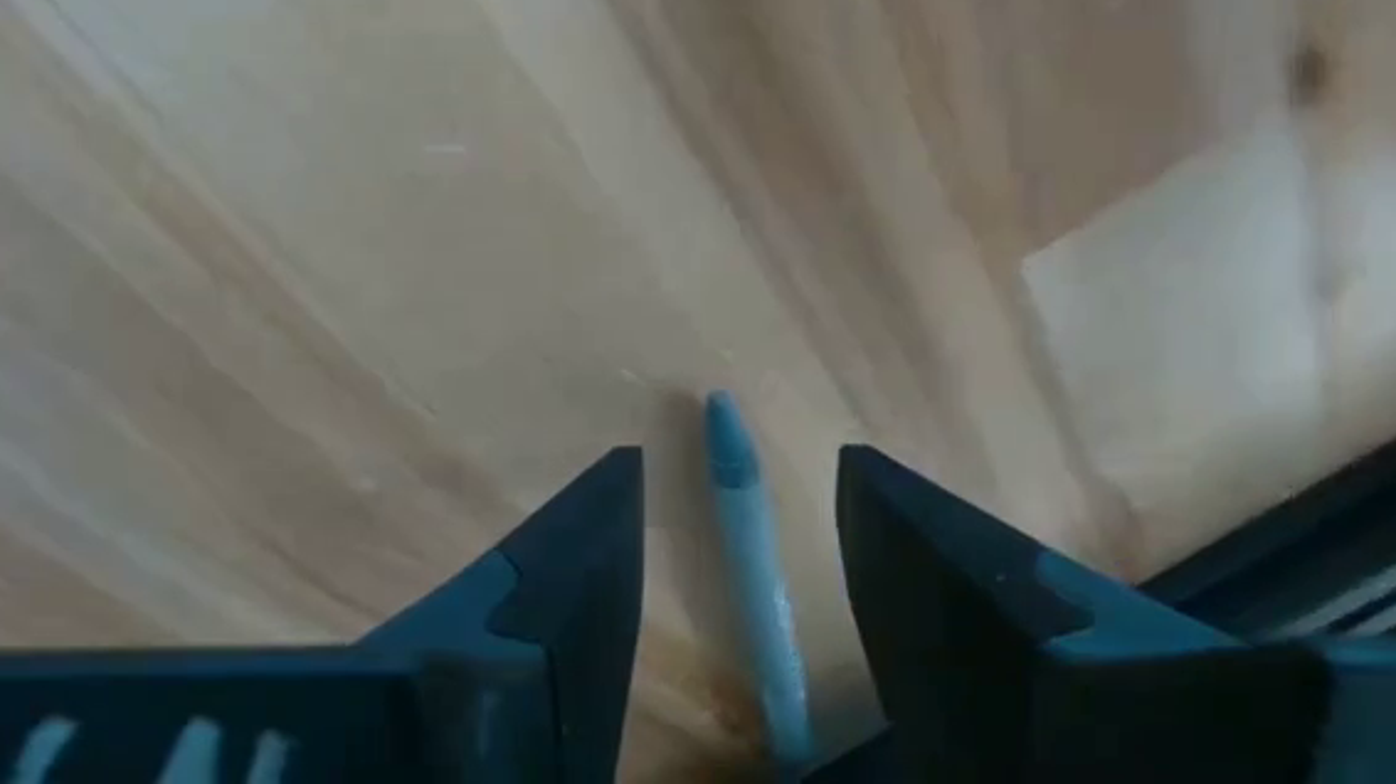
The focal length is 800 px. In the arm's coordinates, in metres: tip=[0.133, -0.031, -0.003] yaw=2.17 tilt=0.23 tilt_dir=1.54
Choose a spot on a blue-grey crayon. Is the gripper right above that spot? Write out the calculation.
Blue-grey crayon: at (741, 523)
Where the gripper would land: (730, 422)
Offset right in the picture ≈ 0.002 m
Offset up in the picture ≈ -0.021 m
Picture right, in the arm's axes = (cos(yaw), sin(yaw)) = (cos(2.17), sin(2.17)) = (-0.564, 0.826)
Picture up, in the arm's axes = (-sin(yaw), cos(yaw)) = (-0.826, -0.564)
Move = offset right × picture right + offset up × picture up = 0.002 × (-0.564, 0.826) + (-0.021) × (-0.826, -0.564) = (0.016, 0.013) m
New position = tip + move = (0.133, -0.031) + (0.016, 0.013) = (0.149, -0.018) m
Distance to move = √(0.016² + 0.013²) = 0.021 m
Lined up (within 0.02 m)? 0.021 ≥ 0.02, so no
